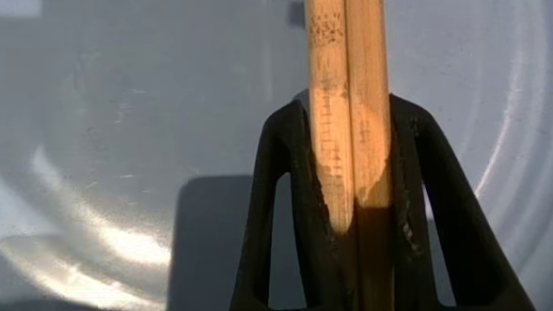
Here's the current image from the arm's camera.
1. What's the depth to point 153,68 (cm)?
15 centimetres
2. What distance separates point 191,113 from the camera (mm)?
149 millimetres
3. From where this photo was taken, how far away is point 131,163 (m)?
0.15 metres
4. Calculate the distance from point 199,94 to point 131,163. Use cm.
2 centimetres
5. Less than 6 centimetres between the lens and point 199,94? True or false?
false
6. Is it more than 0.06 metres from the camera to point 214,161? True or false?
true
